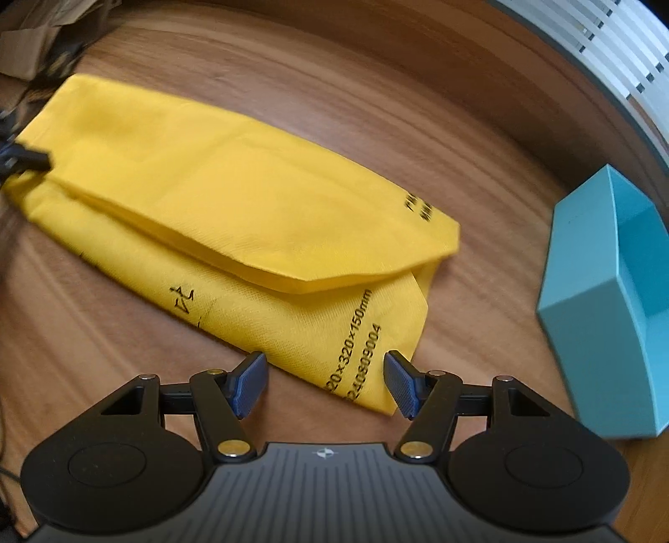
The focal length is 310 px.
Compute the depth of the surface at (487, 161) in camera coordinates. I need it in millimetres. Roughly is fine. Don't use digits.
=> two hundred fifty-seven millimetres
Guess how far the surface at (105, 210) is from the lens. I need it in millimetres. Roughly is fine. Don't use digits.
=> one hundred fifty-four millimetres
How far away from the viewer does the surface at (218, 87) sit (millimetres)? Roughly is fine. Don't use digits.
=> two hundred forty millimetres
